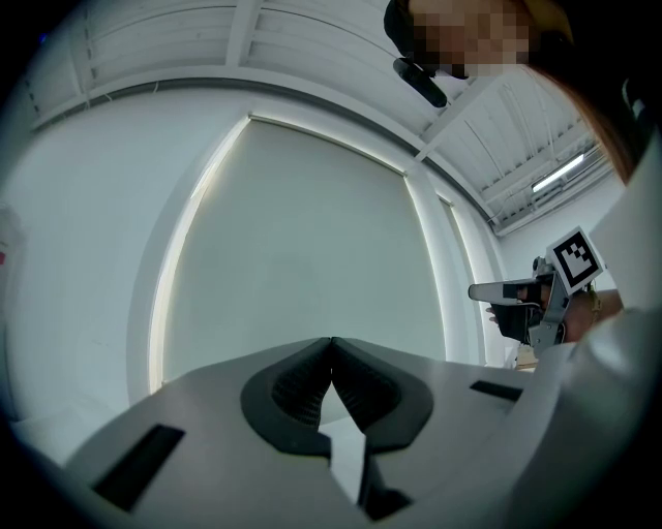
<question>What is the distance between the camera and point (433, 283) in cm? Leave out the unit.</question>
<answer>110.3</answer>
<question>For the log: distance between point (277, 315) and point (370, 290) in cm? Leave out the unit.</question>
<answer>48.7</answer>
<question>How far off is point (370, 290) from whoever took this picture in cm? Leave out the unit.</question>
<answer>81.6</answer>
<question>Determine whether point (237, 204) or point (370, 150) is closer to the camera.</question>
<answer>point (237, 204)</answer>
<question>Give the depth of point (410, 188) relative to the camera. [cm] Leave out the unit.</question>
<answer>149.4</answer>
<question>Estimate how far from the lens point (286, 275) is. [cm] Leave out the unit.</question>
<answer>66.0</answer>
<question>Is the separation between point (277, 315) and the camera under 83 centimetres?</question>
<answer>Yes.</answer>
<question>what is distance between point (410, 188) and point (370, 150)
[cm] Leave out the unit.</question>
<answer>58.2</answer>
